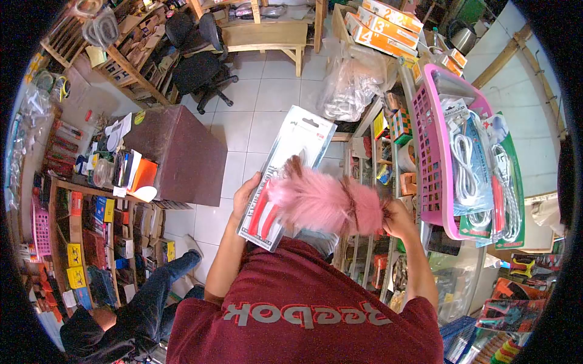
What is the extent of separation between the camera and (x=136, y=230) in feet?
4.141

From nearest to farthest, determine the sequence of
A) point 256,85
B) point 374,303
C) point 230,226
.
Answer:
point 374,303 → point 230,226 → point 256,85

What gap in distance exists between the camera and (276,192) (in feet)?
0.862

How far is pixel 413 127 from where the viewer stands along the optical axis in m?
0.424

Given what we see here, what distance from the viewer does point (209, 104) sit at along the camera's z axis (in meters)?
1.631

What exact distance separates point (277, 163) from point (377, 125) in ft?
2.481

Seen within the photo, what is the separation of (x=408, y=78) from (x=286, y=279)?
0.646 metres

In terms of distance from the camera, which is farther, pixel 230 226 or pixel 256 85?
pixel 256 85

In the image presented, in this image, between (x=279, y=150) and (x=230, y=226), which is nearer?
(x=279, y=150)

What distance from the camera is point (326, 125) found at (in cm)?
29.1

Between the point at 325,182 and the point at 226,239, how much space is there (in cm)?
22.4

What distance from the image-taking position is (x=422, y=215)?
1.186 feet

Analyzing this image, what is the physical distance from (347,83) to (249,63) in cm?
162.9

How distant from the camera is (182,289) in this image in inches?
53.91

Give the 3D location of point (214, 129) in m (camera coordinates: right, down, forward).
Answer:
(-0.717, -0.513, 1.633)

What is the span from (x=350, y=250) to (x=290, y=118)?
1.065 metres

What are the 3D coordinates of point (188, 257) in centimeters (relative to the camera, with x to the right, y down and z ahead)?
(-80.4, 59.9, 124.0)

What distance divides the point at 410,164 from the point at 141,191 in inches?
43.75

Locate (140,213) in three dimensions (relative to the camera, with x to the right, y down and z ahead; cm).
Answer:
(-137.8, 28.5, 128.9)

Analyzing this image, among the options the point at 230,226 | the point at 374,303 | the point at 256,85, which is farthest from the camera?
the point at 256,85

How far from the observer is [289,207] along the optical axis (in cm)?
26.2

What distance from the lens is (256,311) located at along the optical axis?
7.99 inches
